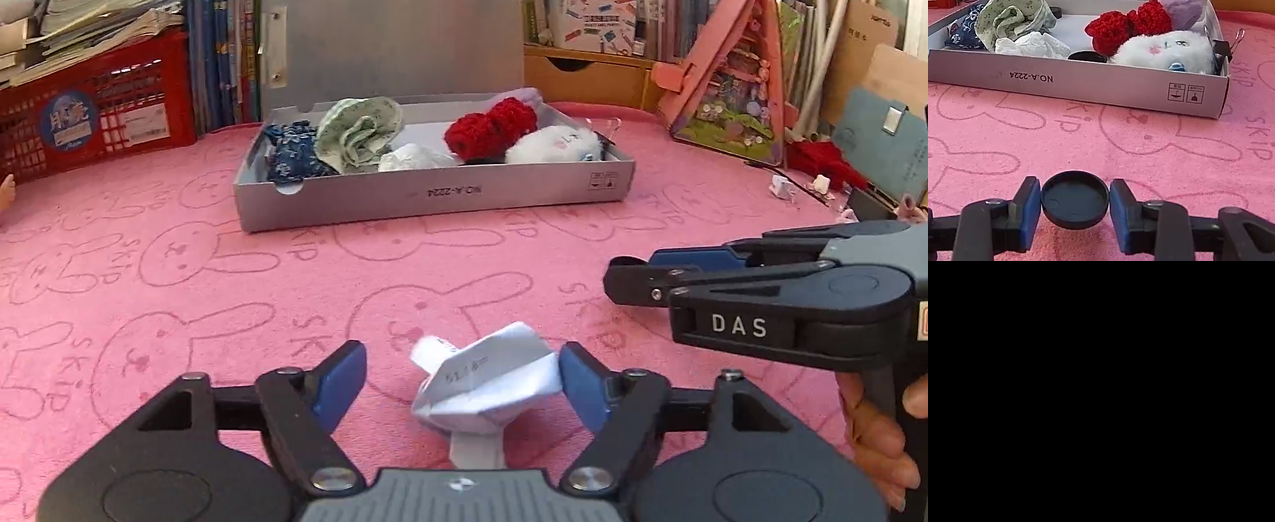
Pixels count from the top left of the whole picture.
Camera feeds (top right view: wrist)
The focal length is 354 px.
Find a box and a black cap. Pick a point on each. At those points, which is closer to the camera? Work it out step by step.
Box: pixel (1064, 83), depth: about 27.2 cm
Black cap: pixel (1076, 198), depth: about 15.5 cm
Comparison: 15.5 < 27.2
Answer: black cap
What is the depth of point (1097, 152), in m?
0.224
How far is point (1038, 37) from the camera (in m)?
0.320
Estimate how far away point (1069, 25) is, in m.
0.432
